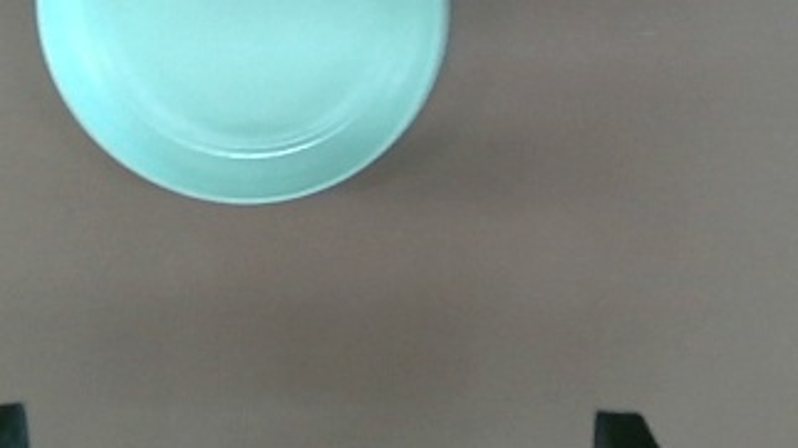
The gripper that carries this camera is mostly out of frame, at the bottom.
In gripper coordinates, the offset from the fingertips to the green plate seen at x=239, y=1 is 59 millimetres to the left, 63 millimetres up and 333 millimetres forward.
